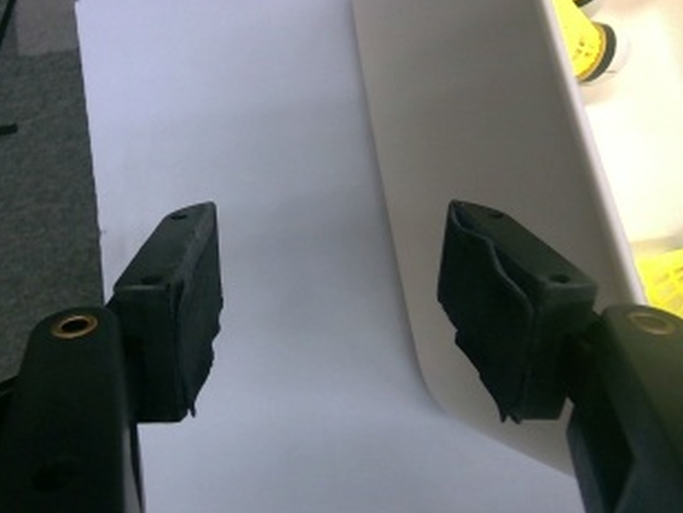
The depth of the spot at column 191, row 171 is 22.6 centimeters.
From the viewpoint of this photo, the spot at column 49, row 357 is 6.5 centimeters away.
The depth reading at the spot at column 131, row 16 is 23.8 centimeters.
